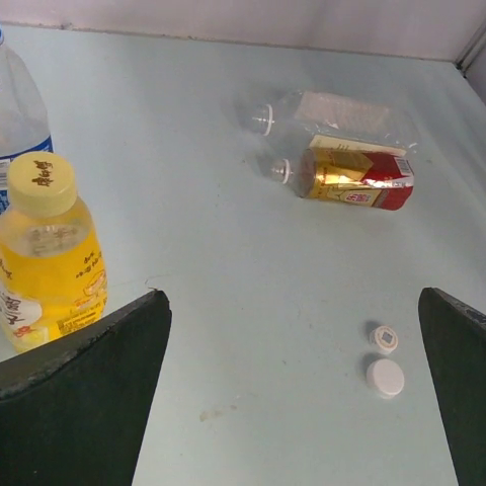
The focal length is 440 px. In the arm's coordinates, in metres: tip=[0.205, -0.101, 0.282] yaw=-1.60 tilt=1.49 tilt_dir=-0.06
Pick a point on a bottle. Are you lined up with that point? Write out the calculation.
Bottle: at (48, 255)
Where the gripper would land if lowered vertically: (182, 440)
Error right in the image ~ -0.104 m
Error up in the image ~ 0.061 m
Image right, in the arm's axes = (cos(yaw), sin(yaw)) = (cos(-1.60), sin(-1.60)) = (-0.029, -1.000)
Image up, in the arm's axes = (-sin(yaw), cos(yaw)) = (1.000, -0.029)
Move = error right * image right + error up * image up = -0.104 * (-0.029, -1.000) + 0.061 * (1.000, -0.029) = (0.064, 0.102) m
Goal = tip + move = (0.205, -0.101) + (0.064, 0.102) = (0.269, 0.001) m
Distance to move = sqrt(0.064**2 + 0.102**2) = 0.120 m
Lined up (within 0.02 m)? 0.120 >= 0.02, so no
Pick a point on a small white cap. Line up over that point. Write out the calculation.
Small white cap: at (384, 375)
Where the gripper would land if lowered vertically: (182, 440)
Error right in the image ~ 0.198 m
Error up in the image ~ 0.073 m
Image right, in the arm's axes = (cos(yaw), sin(yaw)) = (cos(-1.60), sin(-1.60)) = (-0.029, -1.000)
Image up, in the arm's axes = (-sin(yaw), cos(yaw)) = (1.000, -0.029)
Move = error right * image right + error up * image up = 0.198 * (-0.029, -1.000) + 0.073 * (1.000, -0.029) = (0.067, -0.200) m
Goal = tip + move = (0.205, -0.101) + (0.067, -0.200) = (0.272, -0.301) m
Distance to move = sqrt(0.067**2 + (-0.200)**2) = 0.211 m
Lined up to begin with (within 0.02 m)? 0.211 >= 0.02, so no
